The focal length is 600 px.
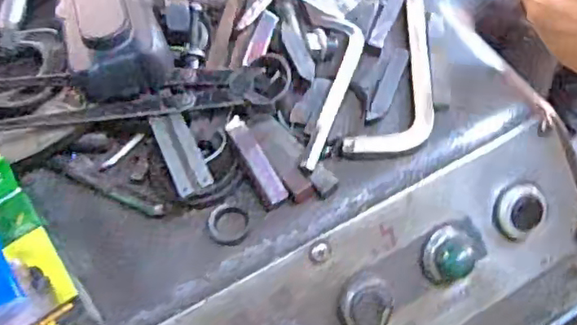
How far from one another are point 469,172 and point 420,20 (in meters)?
0.100

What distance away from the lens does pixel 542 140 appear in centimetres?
32.3

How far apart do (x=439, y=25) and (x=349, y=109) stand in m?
0.082

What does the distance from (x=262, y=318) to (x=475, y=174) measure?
133mm

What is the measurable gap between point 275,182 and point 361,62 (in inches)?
3.78

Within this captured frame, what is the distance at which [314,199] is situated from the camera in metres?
0.305

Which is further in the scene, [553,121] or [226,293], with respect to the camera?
[553,121]

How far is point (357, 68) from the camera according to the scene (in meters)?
0.344

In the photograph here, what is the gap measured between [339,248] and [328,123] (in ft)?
0.210

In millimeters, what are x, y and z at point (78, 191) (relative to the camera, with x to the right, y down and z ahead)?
(-105, 14, 318)

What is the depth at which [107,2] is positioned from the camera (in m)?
0.323

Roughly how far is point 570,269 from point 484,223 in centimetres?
6.8

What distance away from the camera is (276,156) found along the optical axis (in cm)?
30.8

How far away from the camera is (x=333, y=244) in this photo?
30.2cm

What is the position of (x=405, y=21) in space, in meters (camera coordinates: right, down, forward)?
(0.071, -0.086, 0.358)

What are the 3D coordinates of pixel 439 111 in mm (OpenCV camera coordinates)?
(82, -27, 321)

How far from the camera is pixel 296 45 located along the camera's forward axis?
0.341m

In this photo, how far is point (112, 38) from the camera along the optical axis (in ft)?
1.024

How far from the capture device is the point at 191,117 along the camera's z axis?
325 mm

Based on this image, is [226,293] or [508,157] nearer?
[226,293]
